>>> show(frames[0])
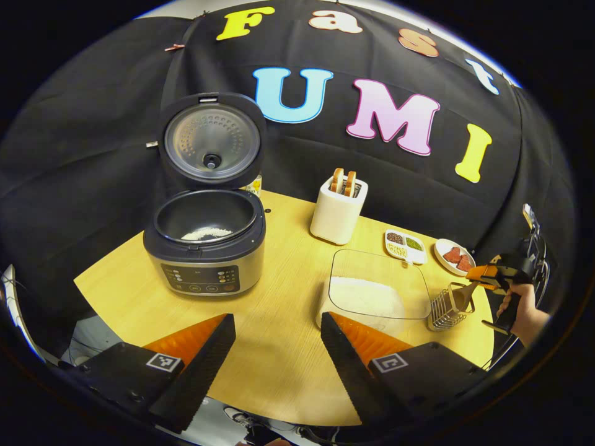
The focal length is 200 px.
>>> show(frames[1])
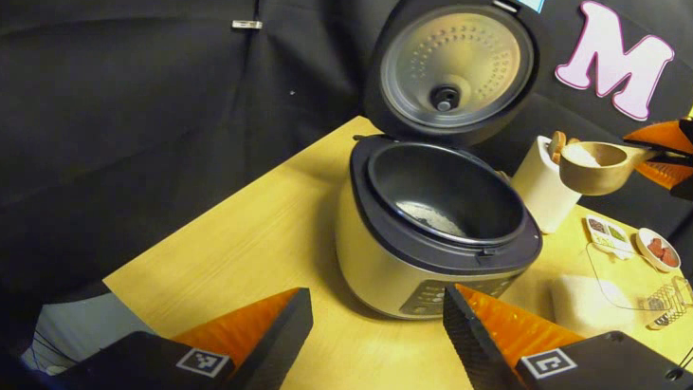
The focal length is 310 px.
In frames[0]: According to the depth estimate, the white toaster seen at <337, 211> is 50.9 cm from the camera.
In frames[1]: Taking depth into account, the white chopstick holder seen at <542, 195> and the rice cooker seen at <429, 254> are 40.4 cm apart.
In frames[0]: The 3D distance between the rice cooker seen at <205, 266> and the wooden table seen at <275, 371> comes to 23.1 cm.
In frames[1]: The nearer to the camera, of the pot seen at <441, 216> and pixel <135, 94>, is the pot seen at <441, 216>.
